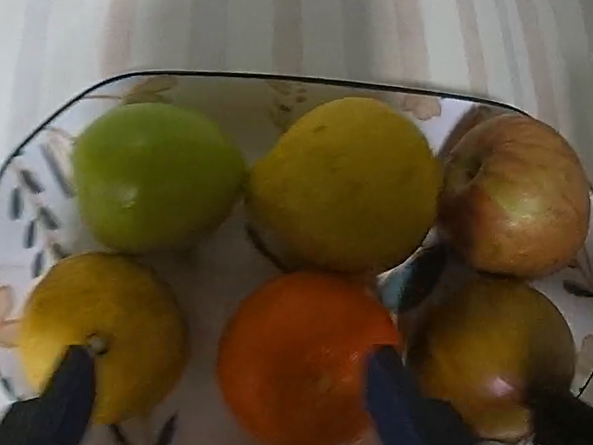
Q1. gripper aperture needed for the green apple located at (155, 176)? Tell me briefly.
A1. roughly 5.9 centimeters

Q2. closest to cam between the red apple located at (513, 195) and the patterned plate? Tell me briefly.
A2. The red apple.

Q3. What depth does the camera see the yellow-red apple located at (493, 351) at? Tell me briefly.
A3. 14.4 centimeters.

